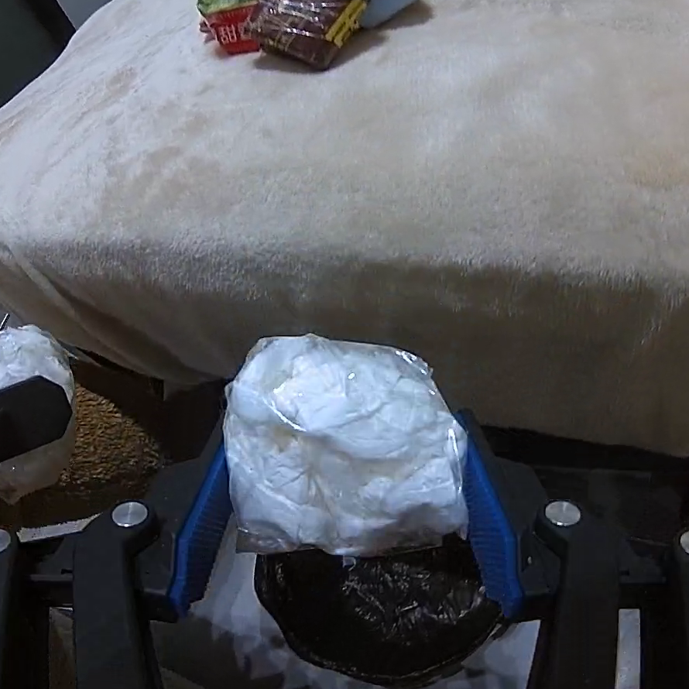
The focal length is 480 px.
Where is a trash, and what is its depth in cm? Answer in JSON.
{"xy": [345, 444], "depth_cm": 8.8}
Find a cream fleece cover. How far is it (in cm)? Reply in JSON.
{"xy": [650, 183], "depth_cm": 12.9}
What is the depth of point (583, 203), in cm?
13.8
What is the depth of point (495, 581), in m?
0.070
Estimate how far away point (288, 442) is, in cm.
9.2
